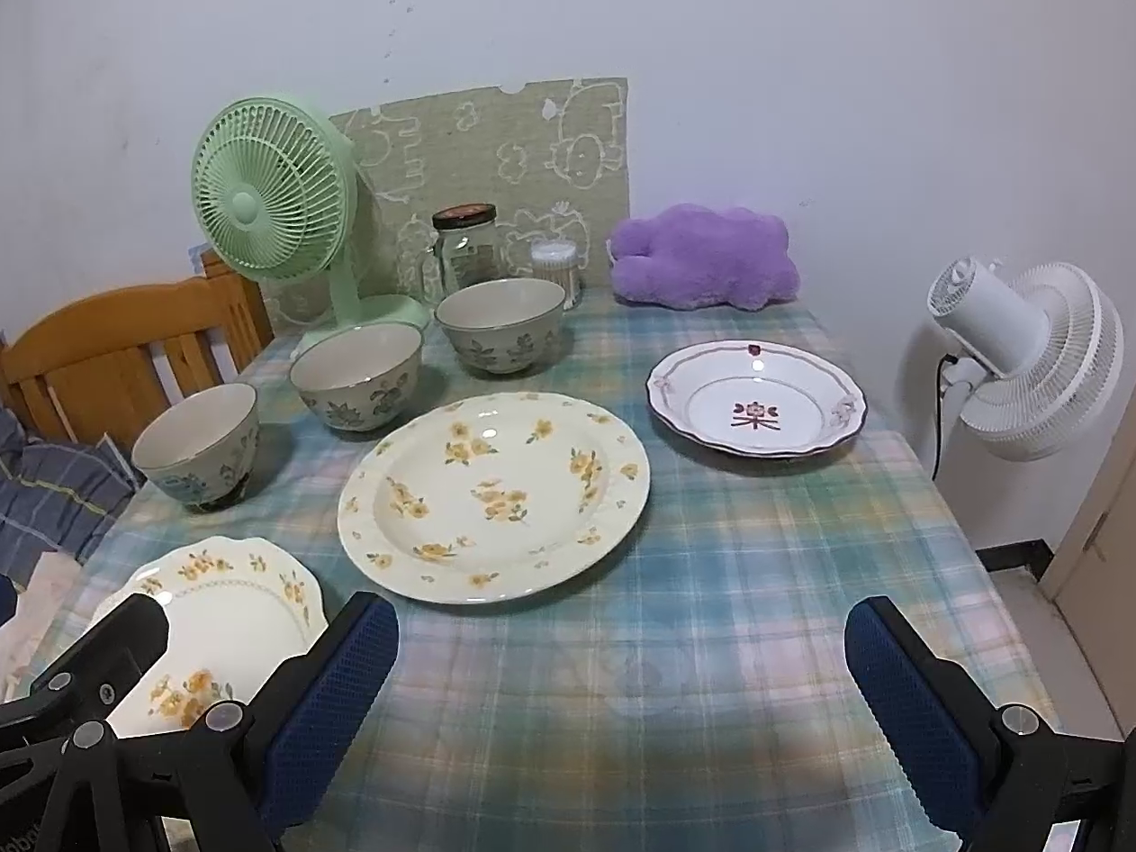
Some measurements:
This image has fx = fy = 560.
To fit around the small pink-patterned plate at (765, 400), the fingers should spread 17.1 cm.
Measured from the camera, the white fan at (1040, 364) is 53.6 cm away.
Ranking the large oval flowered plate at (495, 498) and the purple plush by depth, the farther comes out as the purple plush.
